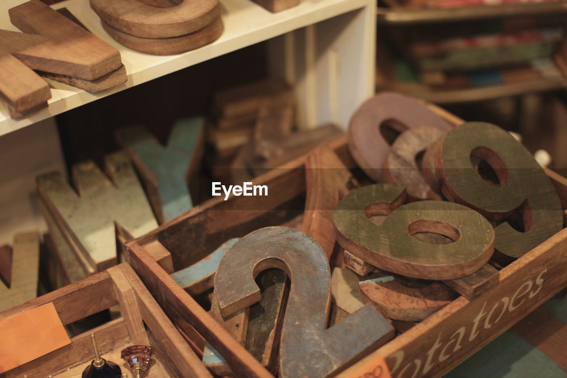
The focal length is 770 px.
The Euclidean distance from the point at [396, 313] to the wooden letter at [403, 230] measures 7.8 centimeters.
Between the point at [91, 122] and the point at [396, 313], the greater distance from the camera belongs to the point at [91, 122].
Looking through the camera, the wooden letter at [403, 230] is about 73.9 centimeters away.
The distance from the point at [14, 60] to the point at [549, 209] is 55.9 centimeters.
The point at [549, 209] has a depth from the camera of 80.4 centimeters.
